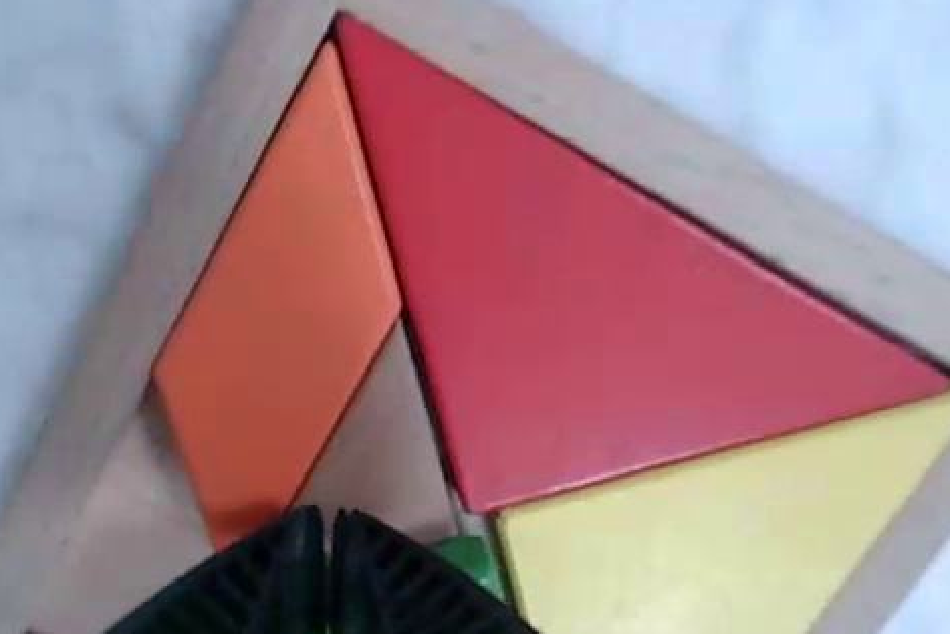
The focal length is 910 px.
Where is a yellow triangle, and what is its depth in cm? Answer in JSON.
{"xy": [708, 570], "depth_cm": 12.6}
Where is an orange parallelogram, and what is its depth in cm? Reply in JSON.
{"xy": [275, 318], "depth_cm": 11.8}
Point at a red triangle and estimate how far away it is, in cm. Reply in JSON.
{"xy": [587, 328], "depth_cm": 11.8}
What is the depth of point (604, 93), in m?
0.109
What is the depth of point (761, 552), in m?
0.126
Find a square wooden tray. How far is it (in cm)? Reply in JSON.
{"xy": [105, 410], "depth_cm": 12.3}
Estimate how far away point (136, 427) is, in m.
0.126
